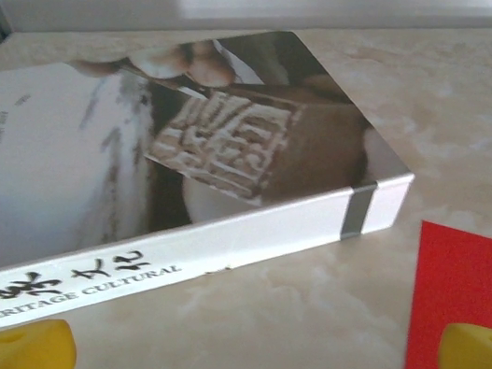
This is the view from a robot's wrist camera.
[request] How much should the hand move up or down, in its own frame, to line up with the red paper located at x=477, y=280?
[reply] Down 4.0 centimetres.
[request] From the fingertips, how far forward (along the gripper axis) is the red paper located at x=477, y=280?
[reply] Approximately 7.8 centimetres.
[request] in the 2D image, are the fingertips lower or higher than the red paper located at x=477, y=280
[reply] Lower.
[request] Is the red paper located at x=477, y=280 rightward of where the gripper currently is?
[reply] Yes
